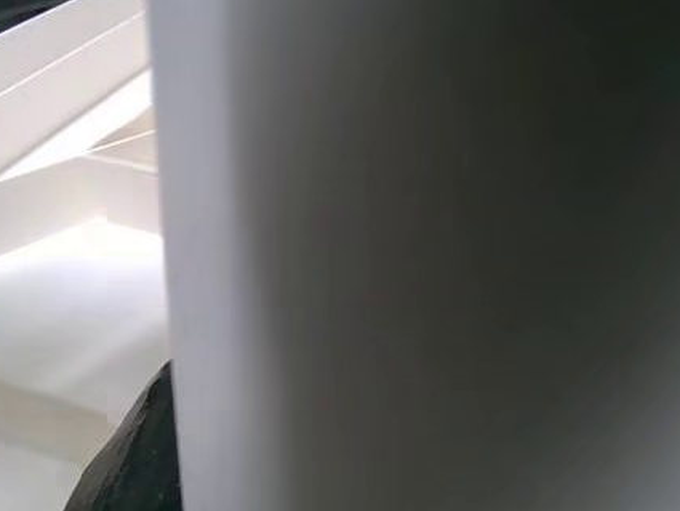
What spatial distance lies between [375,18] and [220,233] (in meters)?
0.024

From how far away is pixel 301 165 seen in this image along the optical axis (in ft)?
0.182

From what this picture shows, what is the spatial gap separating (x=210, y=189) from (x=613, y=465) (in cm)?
4.5

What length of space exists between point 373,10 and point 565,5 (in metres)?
0.014

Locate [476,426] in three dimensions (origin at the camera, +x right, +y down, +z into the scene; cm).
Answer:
(1.2, 1.5, 5.8)

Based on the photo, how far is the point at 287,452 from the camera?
0.198 ft

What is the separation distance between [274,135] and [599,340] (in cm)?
3.3

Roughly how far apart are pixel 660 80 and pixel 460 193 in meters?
0.017

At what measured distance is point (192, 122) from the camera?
2.38 inches

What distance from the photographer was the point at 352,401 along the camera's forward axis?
5.9 cm

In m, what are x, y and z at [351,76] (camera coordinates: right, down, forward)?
(0.001, -0.014, 0.053)

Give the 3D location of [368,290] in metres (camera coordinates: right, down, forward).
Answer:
(0.002, 0.003, 0.056)

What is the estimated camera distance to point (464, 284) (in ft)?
0.180

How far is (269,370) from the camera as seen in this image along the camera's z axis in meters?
0.060

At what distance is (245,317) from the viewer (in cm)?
6.1

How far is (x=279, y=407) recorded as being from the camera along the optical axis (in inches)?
2.36

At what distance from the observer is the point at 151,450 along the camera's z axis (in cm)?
6.7
